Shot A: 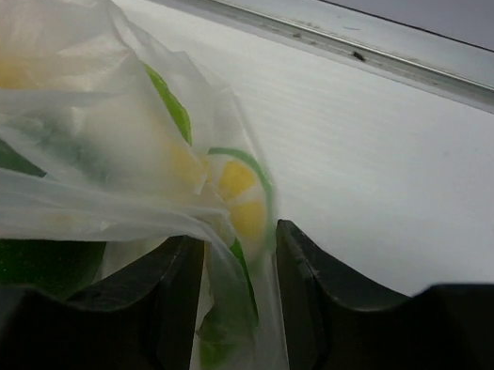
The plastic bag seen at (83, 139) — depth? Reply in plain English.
Looks like 0.154 m.
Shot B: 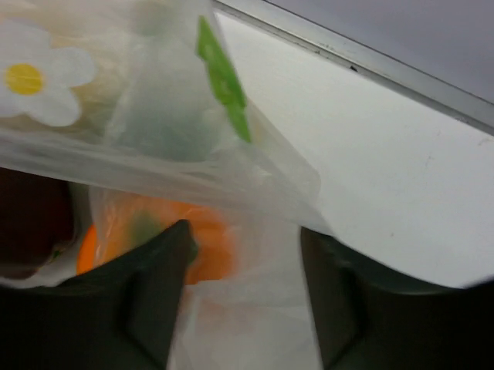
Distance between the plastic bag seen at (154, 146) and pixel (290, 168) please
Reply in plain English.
Somewhere around 0.096 m.
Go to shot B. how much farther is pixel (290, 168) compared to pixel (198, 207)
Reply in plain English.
Around 0.049 m, I think.
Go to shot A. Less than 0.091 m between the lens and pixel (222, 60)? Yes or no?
No
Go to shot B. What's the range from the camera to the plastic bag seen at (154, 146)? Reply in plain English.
0.200 m, roughly.
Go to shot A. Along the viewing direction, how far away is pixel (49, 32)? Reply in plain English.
Depth: 0.177 m.
